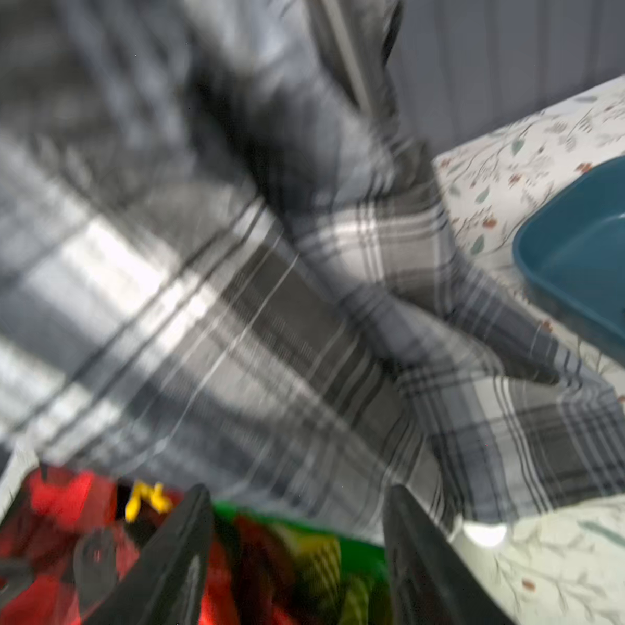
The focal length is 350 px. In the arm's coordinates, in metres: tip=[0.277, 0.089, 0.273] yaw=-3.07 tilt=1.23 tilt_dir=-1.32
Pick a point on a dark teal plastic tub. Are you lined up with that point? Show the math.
Dark teal plastic tub: pixel (607, 246)
Going straight down, the gripper lands at: (456, 594)
Error right in the image: about 0.215 m
Error up in the image: about 0.251 m
Image right, in the arm's axes = (cos(yaw), sin(yaw)) = (cos(-3.07), sin(-3.07)) = (-0.997, -0.072)
Image up, in the arm's axes = (-sin(yaw), cos(yaw)) = (0.072, -0.997)
Move = error right * image right + error up * image up = 0.215 * (-0.997, -0.072) + 0.251 * (0.072, -0.997) = (-0.196, -0.266) m
New position = tip + move = (0.277, 0.089) + (-0.196, -0.266) = (0.081, -0.177) m
Length of the move = sqrt((-0.196)^2 + (-0.266)^2) = 0.330 m
Lined up (within 0.02 m)? 0.330 >= 0.02, so no
